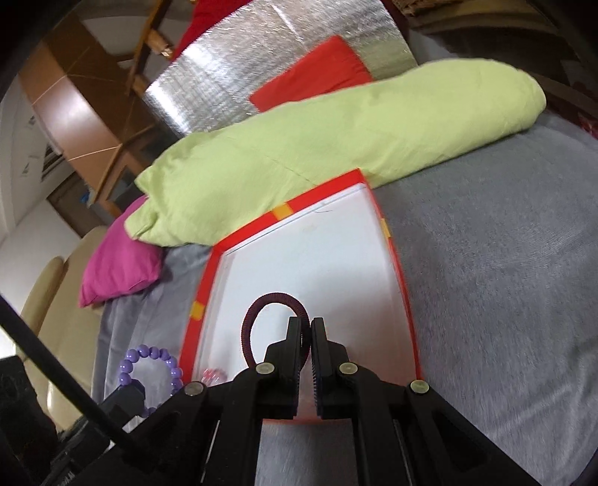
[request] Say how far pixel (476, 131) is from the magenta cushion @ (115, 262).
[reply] 81.1 cm.
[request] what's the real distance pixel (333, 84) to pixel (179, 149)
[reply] 50.9 cm.
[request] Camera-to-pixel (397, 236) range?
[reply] 21.3 cm.
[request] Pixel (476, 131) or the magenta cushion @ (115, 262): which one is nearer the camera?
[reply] Pixel (476, 131).
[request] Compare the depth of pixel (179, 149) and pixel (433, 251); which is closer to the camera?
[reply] Pixel (433, 251).
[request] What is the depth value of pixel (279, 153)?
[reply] 29.5 cm.
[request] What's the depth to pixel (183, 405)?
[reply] 5.8 cm.
